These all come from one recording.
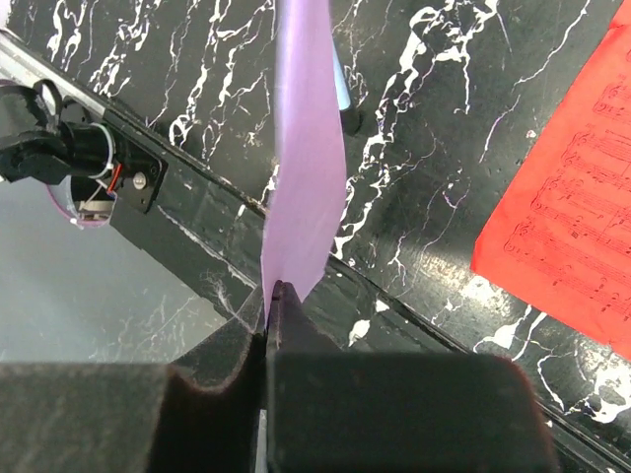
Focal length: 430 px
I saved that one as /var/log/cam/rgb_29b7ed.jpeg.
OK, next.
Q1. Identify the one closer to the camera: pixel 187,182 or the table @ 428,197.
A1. the table @ 428,197

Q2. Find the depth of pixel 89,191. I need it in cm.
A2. around 51.7 centimeters

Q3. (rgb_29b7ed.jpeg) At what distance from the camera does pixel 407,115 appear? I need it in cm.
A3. around 35.4 centimeters

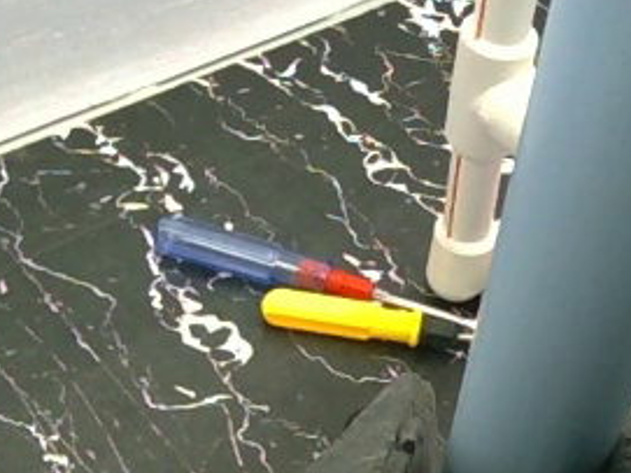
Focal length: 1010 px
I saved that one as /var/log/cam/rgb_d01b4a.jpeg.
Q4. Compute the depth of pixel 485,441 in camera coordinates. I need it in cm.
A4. around 11.5 centimeters

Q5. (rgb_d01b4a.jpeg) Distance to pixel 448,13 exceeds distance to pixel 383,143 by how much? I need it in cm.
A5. around 10.4 centimeters

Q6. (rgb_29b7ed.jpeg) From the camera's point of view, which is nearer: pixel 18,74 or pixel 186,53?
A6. pixel 186,53

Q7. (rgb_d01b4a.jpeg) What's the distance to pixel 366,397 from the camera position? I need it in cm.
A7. around 50.9 centimeters

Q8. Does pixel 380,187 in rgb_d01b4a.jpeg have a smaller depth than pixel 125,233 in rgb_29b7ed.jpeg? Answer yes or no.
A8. no

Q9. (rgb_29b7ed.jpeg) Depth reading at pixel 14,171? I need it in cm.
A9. around 40.2 centimeters

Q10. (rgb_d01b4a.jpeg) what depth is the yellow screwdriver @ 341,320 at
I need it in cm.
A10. around 52.5 centimeters

